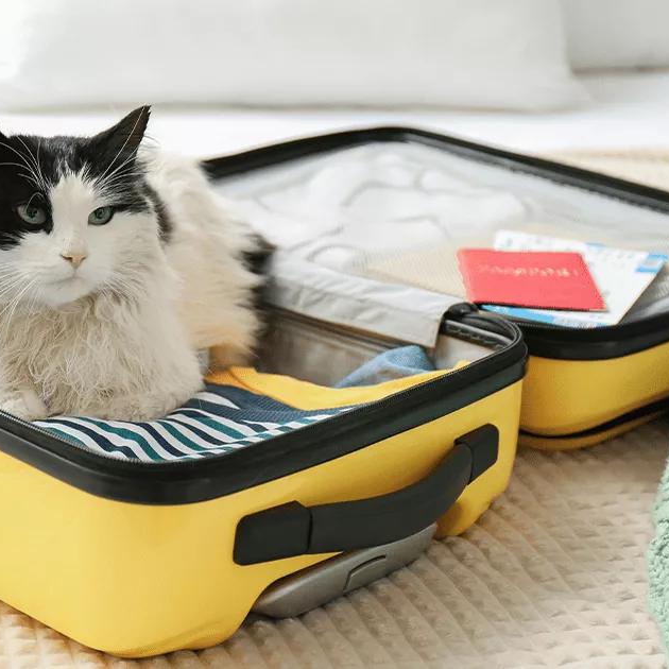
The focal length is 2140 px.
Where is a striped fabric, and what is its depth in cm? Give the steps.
Position in the image: (189, 427)
Endpoints: (36, 425), (347, 407)
Size in pixels = sqrt((347 - 36)^2 + (425 - 407)^2) = 312 px
Physical size ≈ 17.2 cm
Distance from the camera = focal length * physical size / size in pixels = 2140 * 17.2 / 312 = 118.0 cm
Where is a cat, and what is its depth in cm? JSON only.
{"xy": [82, 269], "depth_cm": 113.9}
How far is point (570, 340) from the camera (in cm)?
129.7
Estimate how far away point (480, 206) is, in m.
1.556
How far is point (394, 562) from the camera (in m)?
1.190
